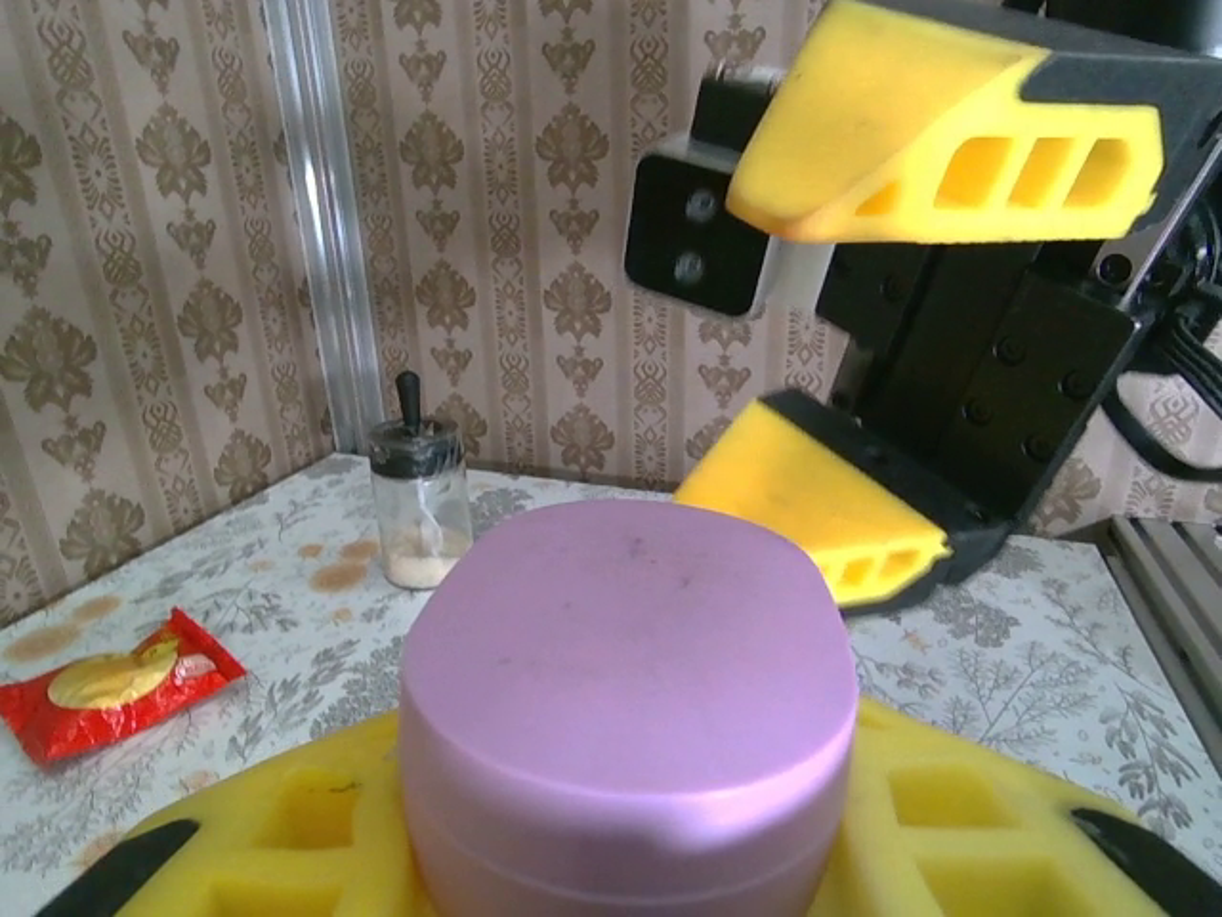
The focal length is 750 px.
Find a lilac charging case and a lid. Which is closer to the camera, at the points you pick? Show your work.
Lilac charging case: at (631, 705), depth ~ 5.3 cm
Lid: at (401, 453), depth ~ 48.8 cm
Depths: 5.3 < 48.8
Closer: lilac charging case
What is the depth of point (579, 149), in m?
0.646
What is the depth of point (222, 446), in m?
0.665
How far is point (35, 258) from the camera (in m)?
0.501
